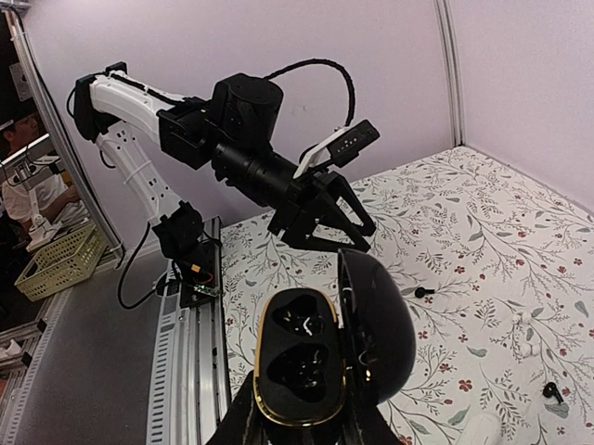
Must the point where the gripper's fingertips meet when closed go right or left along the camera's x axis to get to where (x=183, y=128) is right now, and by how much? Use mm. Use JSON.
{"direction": "left", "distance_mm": 133}

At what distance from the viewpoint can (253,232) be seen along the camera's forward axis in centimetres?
70.6

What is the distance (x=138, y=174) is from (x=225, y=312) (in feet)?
0.917

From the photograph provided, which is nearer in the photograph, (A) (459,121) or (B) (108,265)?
(B) (108,265)

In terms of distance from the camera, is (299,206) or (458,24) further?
(458,24)

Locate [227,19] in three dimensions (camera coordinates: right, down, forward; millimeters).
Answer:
(-155, -445, 592)

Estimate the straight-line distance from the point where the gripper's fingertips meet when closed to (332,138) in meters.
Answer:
0.254

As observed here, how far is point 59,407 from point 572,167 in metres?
1.087

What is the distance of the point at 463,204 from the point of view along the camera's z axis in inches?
22.89

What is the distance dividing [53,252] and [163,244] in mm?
668

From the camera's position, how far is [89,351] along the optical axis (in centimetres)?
49.4

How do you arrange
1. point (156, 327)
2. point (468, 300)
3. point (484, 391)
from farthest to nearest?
point (156, 327), point (468, 300), point (484, 391)

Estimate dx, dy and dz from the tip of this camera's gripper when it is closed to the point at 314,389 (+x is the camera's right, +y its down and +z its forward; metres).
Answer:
(0.003, -0.010, -0.022)

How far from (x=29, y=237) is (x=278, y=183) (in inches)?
52.88

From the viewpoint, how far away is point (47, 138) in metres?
0.679

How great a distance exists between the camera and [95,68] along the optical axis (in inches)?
22.07

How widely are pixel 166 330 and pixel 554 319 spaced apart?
1.998 feet

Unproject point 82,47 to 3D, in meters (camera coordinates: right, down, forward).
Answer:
(-0.490, -0.394, 0.528)

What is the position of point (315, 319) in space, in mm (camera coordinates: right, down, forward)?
(5, 29, 91)

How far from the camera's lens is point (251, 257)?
62.7cm

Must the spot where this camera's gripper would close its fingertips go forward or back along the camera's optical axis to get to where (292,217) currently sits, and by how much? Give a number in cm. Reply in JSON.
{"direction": "forward", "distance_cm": 22.7}

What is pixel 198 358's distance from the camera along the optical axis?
439 mm

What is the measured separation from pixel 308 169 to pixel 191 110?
0.171 metres

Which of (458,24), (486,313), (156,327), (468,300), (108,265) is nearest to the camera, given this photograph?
(486,313)

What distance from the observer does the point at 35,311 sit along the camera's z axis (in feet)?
2.177

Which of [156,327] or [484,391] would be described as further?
[156,327]

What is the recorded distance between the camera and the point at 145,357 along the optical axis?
460mm
